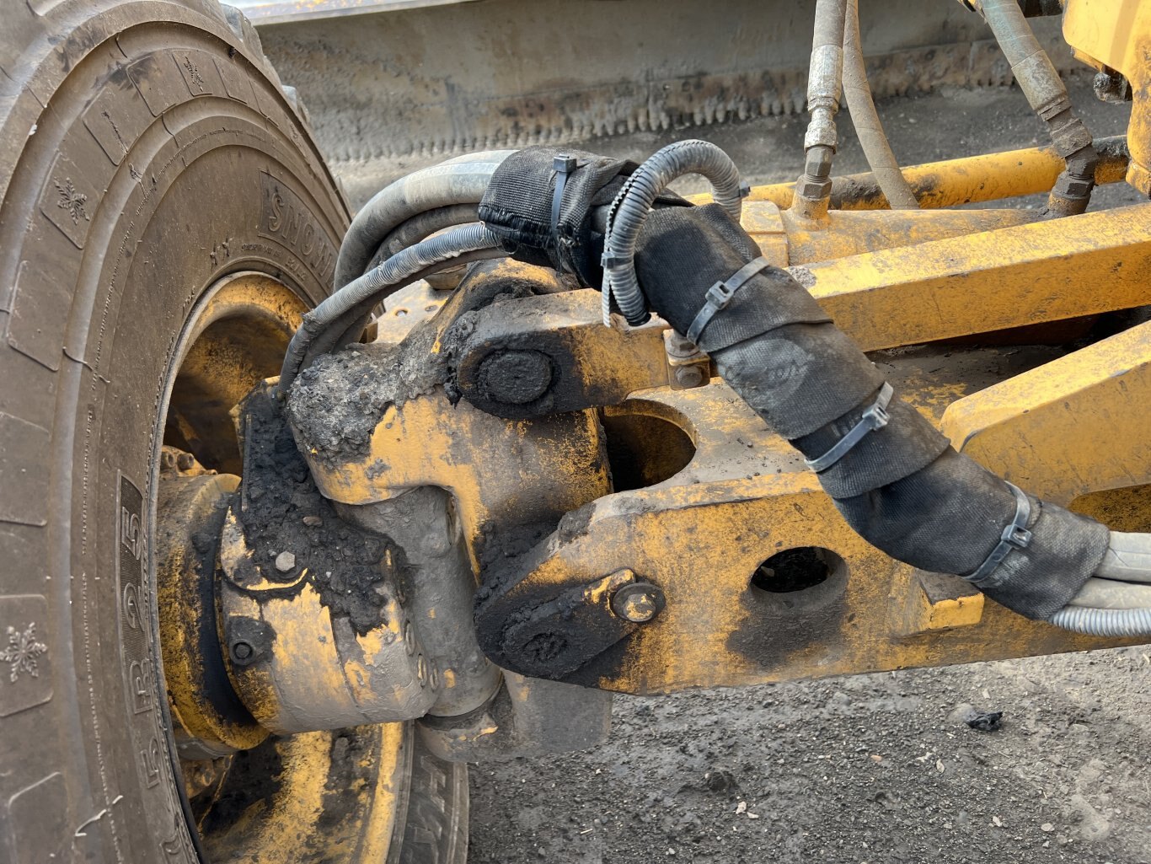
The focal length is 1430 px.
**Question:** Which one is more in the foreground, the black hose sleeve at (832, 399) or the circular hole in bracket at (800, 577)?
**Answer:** black hose sleeve

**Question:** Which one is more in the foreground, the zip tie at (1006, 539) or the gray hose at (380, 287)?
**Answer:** zip tie

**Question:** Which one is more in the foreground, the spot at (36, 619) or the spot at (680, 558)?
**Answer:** spot at (36, 619)

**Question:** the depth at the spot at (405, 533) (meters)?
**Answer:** 1.40

